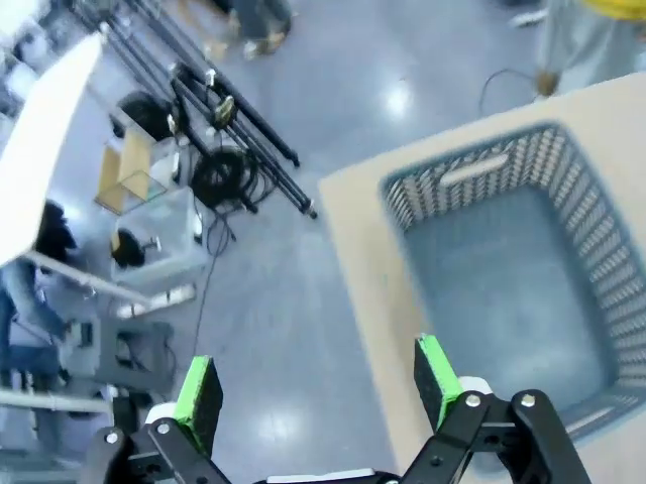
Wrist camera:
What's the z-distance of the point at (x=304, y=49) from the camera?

201.3 centimeters

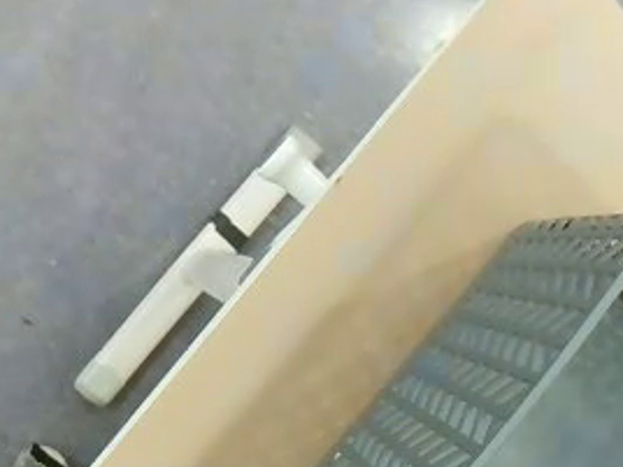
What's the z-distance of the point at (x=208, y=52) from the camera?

125.2 centimeters

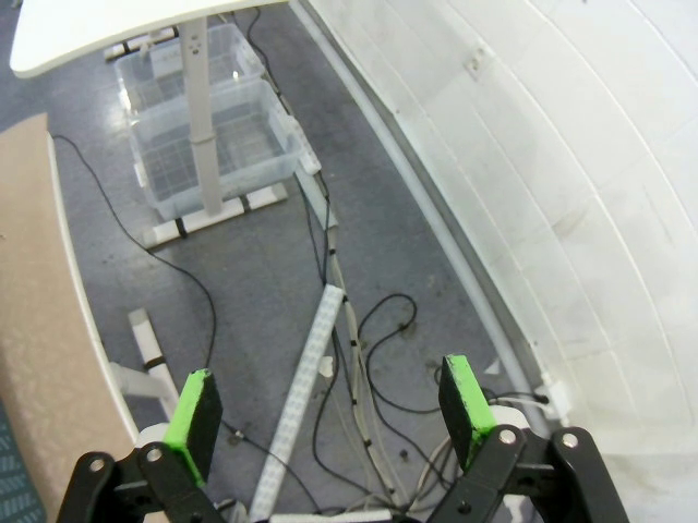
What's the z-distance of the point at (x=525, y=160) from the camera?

100.0 centimeters

